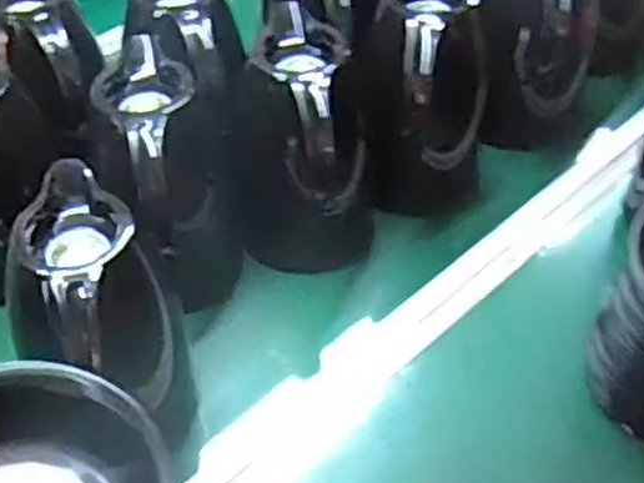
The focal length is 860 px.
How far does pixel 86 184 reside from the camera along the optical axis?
57.8cm

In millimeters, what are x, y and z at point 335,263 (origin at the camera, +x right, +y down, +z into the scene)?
(9, 23, 792)

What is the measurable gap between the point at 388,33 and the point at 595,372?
1.095ft

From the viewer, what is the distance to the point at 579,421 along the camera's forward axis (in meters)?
0.70

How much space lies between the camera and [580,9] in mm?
874

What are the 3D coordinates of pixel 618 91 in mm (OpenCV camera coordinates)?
(328, -164, 1011)

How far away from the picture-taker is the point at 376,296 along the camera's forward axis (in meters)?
0.82

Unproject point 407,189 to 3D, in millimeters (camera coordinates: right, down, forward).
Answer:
(79, -47, 839)

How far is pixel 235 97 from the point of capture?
0.74 meters

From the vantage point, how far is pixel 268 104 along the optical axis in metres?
0.75

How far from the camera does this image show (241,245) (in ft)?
2.56

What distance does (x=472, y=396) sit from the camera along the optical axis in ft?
2.38

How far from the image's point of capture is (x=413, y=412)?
708 mm
